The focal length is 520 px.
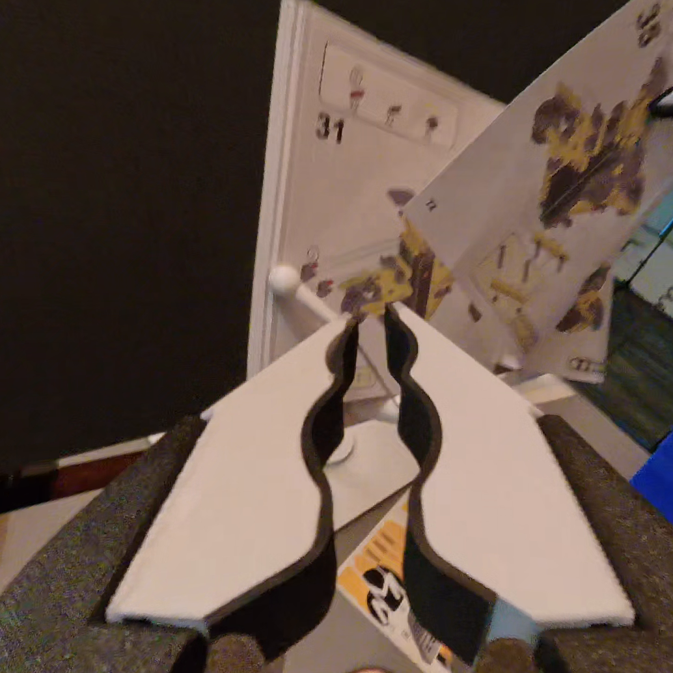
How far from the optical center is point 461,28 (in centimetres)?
20.3

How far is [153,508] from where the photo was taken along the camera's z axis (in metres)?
0.079

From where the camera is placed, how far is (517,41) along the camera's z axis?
0.760 ft

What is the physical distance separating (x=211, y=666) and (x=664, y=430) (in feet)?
11.463

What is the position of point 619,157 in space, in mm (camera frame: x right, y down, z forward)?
(110, -68, 198)

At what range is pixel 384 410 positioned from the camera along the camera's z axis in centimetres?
22.6

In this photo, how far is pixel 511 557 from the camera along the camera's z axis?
0.067 metres

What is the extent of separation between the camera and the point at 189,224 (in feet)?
0.486

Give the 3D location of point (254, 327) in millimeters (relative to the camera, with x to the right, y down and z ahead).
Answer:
(-25, -2, 173)

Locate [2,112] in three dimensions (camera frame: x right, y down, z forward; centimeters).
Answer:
(-6.6, -4.4, 11.5)

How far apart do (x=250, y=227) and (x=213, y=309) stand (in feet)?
0.088

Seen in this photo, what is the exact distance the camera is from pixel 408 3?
182 millimetres

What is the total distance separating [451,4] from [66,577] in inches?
8.36

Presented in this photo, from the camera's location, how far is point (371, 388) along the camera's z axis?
217mm

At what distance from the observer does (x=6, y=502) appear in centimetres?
27.1
